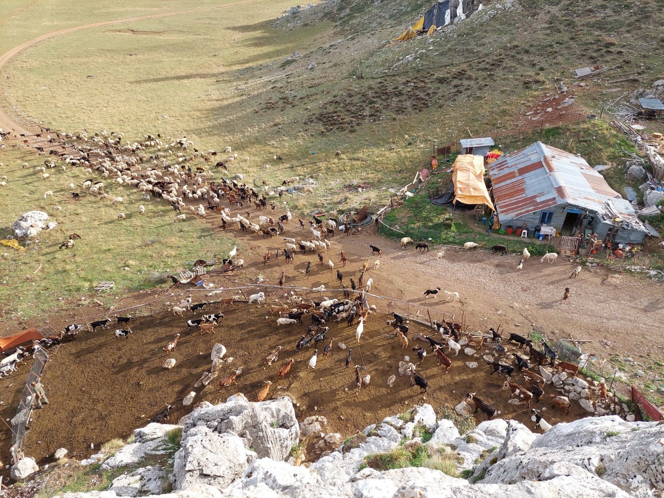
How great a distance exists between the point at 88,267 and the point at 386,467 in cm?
2400

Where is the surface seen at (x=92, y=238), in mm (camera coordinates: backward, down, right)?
(-28984, -825, -18508)

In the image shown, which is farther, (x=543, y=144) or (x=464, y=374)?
(x=543, y=144)

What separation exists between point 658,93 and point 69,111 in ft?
249

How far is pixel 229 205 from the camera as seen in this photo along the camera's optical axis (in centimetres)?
3388

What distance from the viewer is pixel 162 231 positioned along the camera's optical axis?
2981 cm

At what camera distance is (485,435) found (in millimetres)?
12695

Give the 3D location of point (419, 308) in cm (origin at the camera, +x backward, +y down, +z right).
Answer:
(-2072, 326, 484)

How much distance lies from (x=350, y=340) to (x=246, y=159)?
30243 mm

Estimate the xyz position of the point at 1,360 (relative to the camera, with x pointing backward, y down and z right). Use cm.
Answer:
(-1892, 562, -1668)

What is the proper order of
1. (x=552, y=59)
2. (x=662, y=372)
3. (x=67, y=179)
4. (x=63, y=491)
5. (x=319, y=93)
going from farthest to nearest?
(x=319, y=93), (x=552, y=59), (x=67, y=179), (x=662, y=372), (x=63, y=491)

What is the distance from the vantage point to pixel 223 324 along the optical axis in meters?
20.3

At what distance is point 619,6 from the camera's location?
50688 millimetres

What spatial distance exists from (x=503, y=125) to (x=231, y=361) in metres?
36.0

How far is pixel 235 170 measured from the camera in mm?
40875

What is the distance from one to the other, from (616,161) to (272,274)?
28808 millimetres

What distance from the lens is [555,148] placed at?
31.8m

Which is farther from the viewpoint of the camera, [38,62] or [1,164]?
[38,62]

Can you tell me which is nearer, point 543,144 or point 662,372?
point 662,372

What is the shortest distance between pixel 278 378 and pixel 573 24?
61.3 meters

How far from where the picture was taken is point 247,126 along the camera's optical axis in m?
51.8

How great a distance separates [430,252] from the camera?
2547 cm

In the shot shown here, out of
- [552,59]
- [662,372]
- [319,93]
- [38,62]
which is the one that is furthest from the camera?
[38,62]
